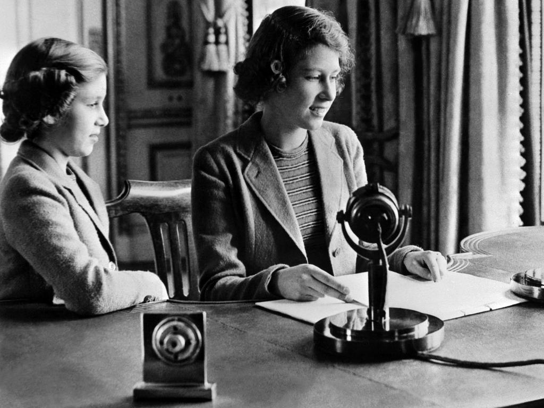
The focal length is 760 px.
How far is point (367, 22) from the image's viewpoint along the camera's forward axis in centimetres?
362

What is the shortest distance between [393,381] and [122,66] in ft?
13.1

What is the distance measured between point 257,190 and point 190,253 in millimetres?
330

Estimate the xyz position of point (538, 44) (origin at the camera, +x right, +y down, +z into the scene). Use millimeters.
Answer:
(1043, -625, 2967)

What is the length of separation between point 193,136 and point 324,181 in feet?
8.54

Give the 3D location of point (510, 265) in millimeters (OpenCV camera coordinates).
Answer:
(605, 157, 1924)

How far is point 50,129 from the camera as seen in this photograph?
5.67ft

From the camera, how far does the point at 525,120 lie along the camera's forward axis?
9.88 feet

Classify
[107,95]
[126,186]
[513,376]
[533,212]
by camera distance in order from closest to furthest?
1. [513,376]
2. [126,186]
3. [533,212]
4. [107,95]

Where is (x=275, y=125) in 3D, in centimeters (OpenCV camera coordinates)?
(1, -22, 212)

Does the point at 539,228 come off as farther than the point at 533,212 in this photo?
No

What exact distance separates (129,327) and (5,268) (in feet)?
1.26

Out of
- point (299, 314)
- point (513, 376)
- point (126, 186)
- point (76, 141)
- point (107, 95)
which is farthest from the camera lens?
point (107, 95)

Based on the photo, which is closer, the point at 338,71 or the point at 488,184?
the point at 338,71

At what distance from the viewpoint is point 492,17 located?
117 inches

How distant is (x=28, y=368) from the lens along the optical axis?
1197 millimetres

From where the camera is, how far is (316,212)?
6.98ft

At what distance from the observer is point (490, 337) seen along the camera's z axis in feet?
4.33

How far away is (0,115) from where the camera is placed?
3.29m

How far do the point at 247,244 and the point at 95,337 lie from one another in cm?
67

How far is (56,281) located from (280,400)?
0.65m

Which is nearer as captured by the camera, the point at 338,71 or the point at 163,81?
the point at 338,71

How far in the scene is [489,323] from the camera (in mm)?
1404
